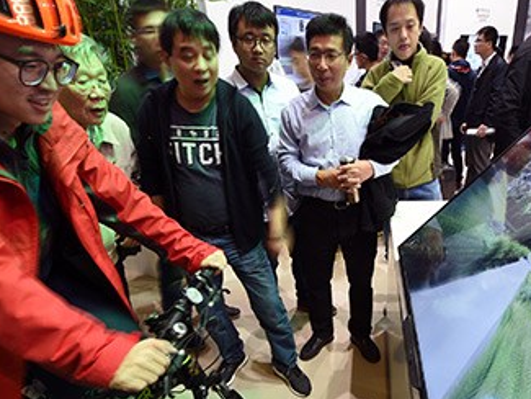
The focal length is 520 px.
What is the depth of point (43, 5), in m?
1.226
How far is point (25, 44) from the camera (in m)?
1.240
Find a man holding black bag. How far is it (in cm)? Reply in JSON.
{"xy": [339, 182], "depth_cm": 220.8}
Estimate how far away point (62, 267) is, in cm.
165.1
